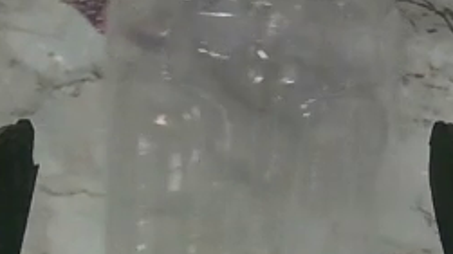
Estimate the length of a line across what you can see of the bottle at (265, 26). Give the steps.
Physical span ~ 7.8 cm
Edges: (109, 23), (398, 30)
Apparent span = sqrt((398 - 109)**2 + (30 - 23)**2) = 289 px
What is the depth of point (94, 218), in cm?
22.0
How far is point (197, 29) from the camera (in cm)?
19.3
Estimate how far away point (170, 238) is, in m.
0.220
